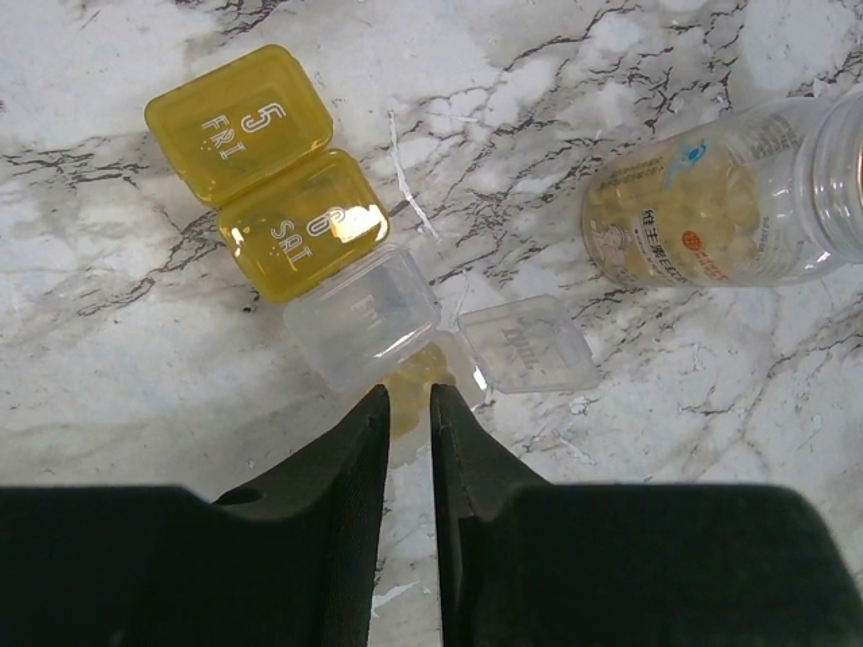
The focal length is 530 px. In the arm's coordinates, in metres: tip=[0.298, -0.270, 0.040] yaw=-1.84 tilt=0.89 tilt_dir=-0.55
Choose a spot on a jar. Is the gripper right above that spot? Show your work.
Jar: pixel (747, 198)
Going straight down, the gripper lands at: (401, 391)
Offset right in the image ≈ 0.075 m
Offset up in the image ≈ 0.052 m
Image right, in the arm's axes = (cos(yaw), sin(yaw)) = (cos(-1.84), sin(-1.84)) = (-0.266, -0.964)
Image up, in the arm's axes = (-sin(yaw), cos(yaw)) = (0.964, -0.266)
Move = offset right · image right + offset up · image up = 0.075 · (-0.266, -0.964) + 0.052 · (0.964, -0.266) = (0.030, -0.086) m
Goal = tip + move = (0.298, -0.270) + (0.030, -0.086) = (0.328, -0.356) m
Distance to move = √(0.030² + (-0.086)²) = 0.091 m
Lined up (within 0.02 m)? 0.091 ≥ 0.02, so no
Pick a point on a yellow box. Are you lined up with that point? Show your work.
Yellow box: pixel (250, 117)
Going straight down, the gripper lands at: (401, 391)
Offset right in the image ≈ -0.042 m
Offset up in the image ≈ 0.072 m
Image right, in the arm's axes = (cos(yaw), sin(yaw)) = (cos(-1.84), sin(-1.84)) = (-0.266, -0.964)
Image up, in the arm's axes = (-sin(yaw), cos(yaw)) = (0.964, -0.266)
Move = offset right · image right + offset up · image up = -0.042 · (-0.266, -0.964) + 0.072 · (0.964, -0.266) = (0.081, 0.021) m
Goal = tip + move = (0.298, -0.270) + (0.081, 0.021) = (0.379, -0.249) m
Distance to move = √(0.081² + 0.021²) = 0.084 m
Lined up (within 0.02 m)? 0.084 ≥ 0.02, so no
